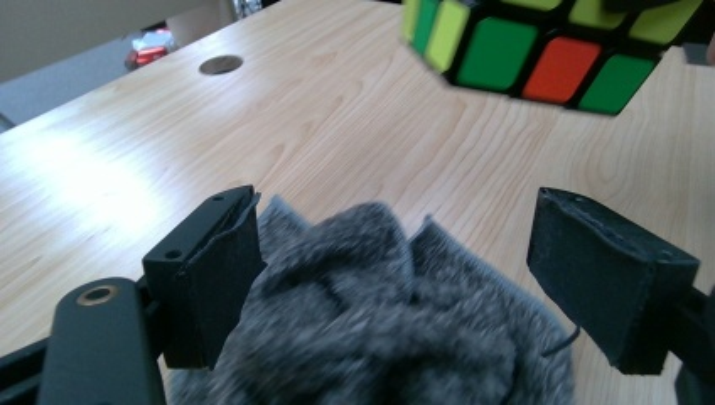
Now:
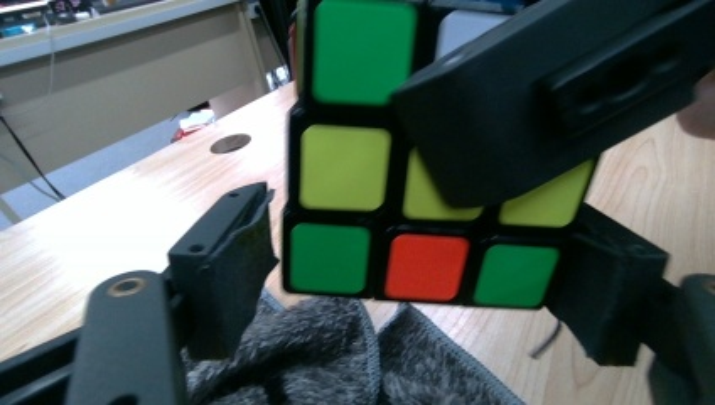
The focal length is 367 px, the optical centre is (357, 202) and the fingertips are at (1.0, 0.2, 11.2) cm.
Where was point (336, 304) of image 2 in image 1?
[373, 216]
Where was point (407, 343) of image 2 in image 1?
[429, 254]
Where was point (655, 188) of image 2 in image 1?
[639, 129]
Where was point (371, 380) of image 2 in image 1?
[407, 282]
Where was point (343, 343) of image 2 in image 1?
[381, 250]
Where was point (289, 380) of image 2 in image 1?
[336, 280]
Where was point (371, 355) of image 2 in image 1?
[405, 261]
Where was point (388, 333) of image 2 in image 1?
[415, 244]
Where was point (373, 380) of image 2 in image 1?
[409, 282]
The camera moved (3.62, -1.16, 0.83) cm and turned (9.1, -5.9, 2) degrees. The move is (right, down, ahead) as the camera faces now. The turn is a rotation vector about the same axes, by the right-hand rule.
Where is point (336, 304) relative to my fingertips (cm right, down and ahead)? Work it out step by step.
In image 1: (373, 216)
Lens distortion: small
With the camera's turn undone = (373, 216) rotated by (-9.1, 5.9, -2) degrees = (413, 274)
Disparity in x = 413 − 336 = 77 px
Pixels from centre = 413 − 357 = 56 px
Depth = (focal length × move right − pixels from centre × move ahead) / disparity = (367 × 3.62 − 56 × 0.83) / 77 = (1328.54 − 46.48) / 77 = 1282.06 / 77 = 16.7 cm
Right of the camera = (x − centre x) × depth / focal length = (336 − 357) × 16.7 / 367 = -1.0 cm
Down from the camera = (y − centre y) × depth / focal length = (304 − 202) × 16.7 / 367 = 4.6 cm
Offset = (right, down, depth) − fingertips = (-1.0, 4.6, 16.7) − (1.0, 0.2, 11.2) = (-2.0, 4.4, 5.5) cm
Between the fingers? no
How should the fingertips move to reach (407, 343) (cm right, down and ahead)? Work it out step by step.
In image 1: (429, 254)
Lens distortion: small
With the camera's turn undone = (429, 254) rotated by (-9.1, 5.9, -2) degrees = (476, 314)
Disparity in x = 476 − 407 = 69 px
Pixels from centre = 476 − 357 = 119 px
Depth = (focal length × move right − pixels from centre × move ahead) / disparity = (367 × 3.62 − 119 × 0.83) / 69 = (1328.54 − 98.77) / 69 = 1229.77 / 69 = 17.8 cm
Right of the camera = (x − centre x) × depth / focal length = (407 − 357) × 17.8 / 367 = 2.4 cm
Down from the camera = (y − centre y) × depth / focal length = (343 − 202) × 17.8 / 367 = 6.8 cm
Offset = (right, down, depth) − fingertips = (2.4, 6.8, 17.8) − (1.0, 0.2, 11.2) = (1.4, 6.6, 6.6) cm
Between the fingers? no
